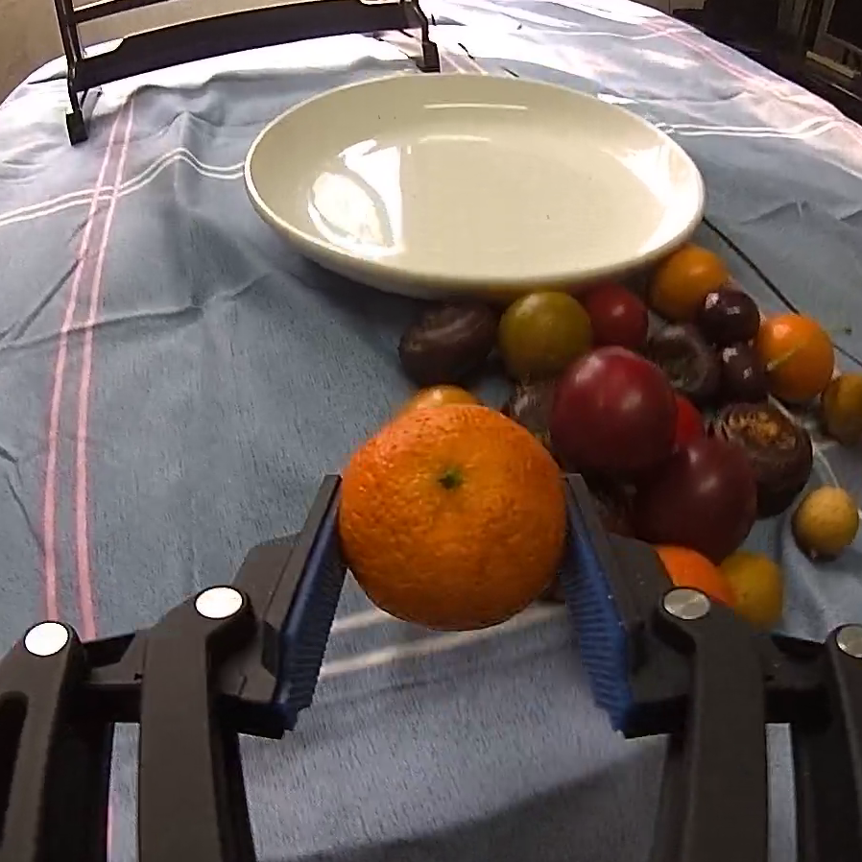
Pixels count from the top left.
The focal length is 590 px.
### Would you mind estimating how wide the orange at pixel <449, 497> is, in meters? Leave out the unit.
0.041

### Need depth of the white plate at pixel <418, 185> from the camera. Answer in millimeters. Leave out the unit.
335

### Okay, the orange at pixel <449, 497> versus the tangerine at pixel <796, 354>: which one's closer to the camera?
orange

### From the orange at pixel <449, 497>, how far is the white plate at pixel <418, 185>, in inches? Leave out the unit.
10.6

